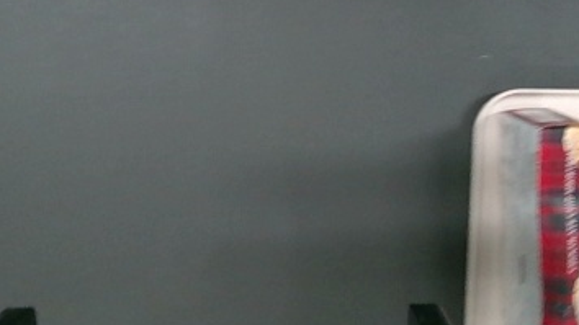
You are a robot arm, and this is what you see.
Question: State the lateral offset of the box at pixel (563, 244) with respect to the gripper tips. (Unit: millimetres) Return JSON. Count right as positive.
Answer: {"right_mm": 209}

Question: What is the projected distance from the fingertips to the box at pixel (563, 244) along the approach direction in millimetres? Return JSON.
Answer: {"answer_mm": 239}

